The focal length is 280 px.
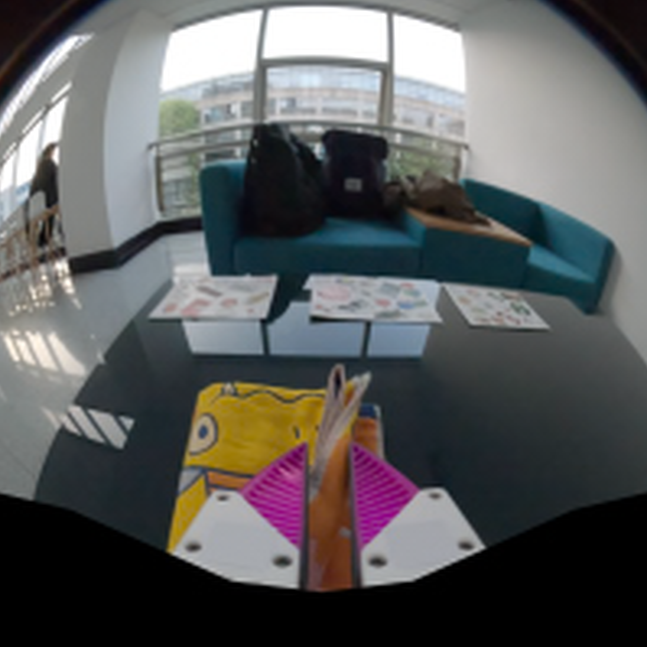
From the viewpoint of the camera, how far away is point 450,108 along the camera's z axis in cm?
201.1

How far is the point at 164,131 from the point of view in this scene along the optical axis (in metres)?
2.119

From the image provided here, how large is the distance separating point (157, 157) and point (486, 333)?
10.664ft

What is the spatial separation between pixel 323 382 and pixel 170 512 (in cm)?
21.2

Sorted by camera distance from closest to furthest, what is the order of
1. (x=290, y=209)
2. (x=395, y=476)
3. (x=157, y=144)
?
1. (x=395, y=476)
2. (x=290, y=209)
3. (x=157, y=144)

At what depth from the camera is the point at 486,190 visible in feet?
4.111

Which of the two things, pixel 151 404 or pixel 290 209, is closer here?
pixel 151 404

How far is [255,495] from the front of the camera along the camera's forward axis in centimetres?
9.6

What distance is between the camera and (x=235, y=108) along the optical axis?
2.103 metres

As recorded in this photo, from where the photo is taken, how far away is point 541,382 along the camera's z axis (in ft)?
1.016

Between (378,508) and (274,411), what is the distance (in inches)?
6.77

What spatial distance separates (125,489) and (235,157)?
2.902 m

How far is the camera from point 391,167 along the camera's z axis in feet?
7.954

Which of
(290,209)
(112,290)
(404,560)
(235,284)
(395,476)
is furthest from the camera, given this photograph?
(112,290)

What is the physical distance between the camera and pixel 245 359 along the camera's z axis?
1.115 feet

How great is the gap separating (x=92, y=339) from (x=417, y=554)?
160.8 centimetres

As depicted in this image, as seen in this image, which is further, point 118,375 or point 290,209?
point 290,209

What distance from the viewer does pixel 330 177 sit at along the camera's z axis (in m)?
1.122

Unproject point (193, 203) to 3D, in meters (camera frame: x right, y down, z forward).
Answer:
(-1.352, -1.269, 2.562)

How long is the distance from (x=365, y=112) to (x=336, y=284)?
8.617 ft

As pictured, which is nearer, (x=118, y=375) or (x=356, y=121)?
(x=118, y=375)

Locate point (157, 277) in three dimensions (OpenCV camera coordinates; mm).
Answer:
(-1130, -321, 1691)

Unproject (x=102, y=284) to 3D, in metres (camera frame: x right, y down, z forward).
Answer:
(-1.680, -0.316, 1.654)
